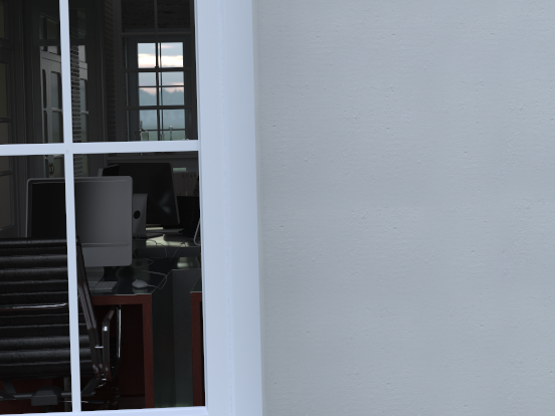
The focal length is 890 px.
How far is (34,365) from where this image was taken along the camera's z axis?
376 centimetres

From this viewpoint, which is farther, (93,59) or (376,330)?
(93,59)

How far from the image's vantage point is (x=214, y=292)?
6.20ft

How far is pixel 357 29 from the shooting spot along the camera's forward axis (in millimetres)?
1950

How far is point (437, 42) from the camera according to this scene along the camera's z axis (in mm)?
1949

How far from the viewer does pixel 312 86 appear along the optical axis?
1.97 meters

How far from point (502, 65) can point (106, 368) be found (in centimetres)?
235

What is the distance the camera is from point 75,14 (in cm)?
744

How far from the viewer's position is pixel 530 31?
6.37ft

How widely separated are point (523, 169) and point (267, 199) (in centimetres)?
58

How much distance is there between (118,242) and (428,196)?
249 cm

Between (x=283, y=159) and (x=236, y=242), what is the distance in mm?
234

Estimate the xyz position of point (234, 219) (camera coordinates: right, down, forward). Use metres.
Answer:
(-0.09, 0.02, 1.86)

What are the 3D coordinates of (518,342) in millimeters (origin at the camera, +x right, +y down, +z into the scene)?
(547, 305, 2010)

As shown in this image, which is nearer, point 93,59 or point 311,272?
point 311,272

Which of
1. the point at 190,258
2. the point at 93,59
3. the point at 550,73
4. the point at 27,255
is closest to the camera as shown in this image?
the point at 550,73

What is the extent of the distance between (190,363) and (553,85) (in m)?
2.99

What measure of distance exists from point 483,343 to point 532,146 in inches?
18.1

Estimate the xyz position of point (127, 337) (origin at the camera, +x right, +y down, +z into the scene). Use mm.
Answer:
(-801, 689, 4931)

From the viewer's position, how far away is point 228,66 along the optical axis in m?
1.83

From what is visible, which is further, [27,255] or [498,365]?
[27,255]

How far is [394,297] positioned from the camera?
2.01 m

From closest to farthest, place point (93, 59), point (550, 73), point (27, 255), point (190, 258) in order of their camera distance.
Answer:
point (550, 73) < point (27, 255) < point (190, 258) < point (93, 59)
